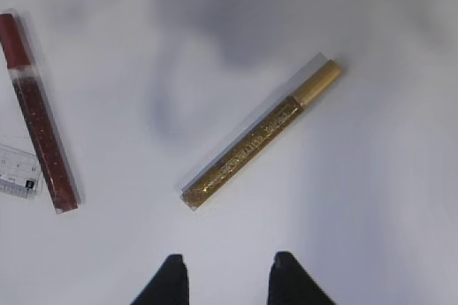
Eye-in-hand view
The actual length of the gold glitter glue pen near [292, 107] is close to 13 centimeters.
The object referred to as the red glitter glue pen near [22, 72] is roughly 13 centimeters long.
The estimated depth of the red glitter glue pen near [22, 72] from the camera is 28 centimeters.
